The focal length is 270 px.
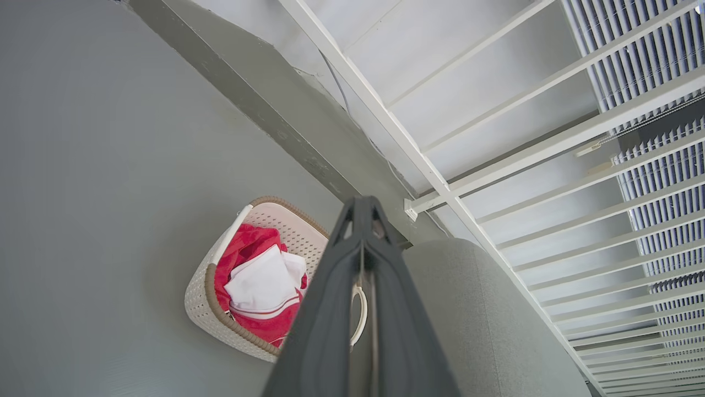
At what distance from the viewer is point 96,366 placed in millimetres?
317

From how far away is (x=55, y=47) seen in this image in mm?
432

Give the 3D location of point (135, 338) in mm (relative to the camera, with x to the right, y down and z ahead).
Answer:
(-303, 212, 362)

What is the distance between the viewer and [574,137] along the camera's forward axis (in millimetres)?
771

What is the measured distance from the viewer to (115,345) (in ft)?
1.123

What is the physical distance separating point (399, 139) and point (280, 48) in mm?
484

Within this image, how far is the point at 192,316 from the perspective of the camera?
1.298 ft

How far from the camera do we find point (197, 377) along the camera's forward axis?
1.298ft

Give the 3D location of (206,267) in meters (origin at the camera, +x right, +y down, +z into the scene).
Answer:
(-0.193, 0.106, 0.357)

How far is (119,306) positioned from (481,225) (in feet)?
3.662

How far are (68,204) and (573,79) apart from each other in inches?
51.38

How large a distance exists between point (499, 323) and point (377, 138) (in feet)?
2.567

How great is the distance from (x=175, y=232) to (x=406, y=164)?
900 millimetres

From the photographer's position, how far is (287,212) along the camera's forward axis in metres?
0.506

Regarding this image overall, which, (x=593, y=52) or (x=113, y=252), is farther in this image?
(x=593, y=52)

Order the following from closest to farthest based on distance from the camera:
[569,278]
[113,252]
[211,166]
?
[113,252] → [211,166] → [569,278]

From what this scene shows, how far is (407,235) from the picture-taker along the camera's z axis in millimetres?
967

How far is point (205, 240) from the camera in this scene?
1.628ft

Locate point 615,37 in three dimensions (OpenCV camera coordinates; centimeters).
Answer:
(65.7, -37.3, 61.8)

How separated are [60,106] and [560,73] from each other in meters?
1.061

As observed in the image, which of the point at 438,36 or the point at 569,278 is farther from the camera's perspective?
the point at 569,278

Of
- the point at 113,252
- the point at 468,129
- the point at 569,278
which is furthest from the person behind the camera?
the point at 569,278
